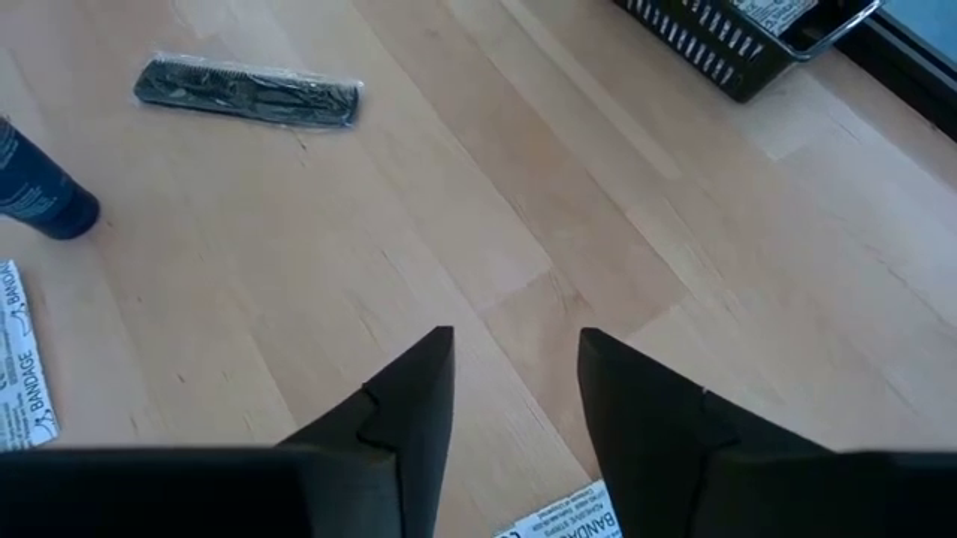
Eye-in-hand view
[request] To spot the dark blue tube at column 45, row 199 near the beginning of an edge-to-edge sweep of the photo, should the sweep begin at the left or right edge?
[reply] Left
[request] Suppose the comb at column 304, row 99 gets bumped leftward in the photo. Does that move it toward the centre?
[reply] No
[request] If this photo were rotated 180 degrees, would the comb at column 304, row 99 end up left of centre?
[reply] No
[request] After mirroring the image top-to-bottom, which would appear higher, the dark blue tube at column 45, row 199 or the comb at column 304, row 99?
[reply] The dark blue tube
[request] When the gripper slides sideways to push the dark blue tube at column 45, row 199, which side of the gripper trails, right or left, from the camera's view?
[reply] Right
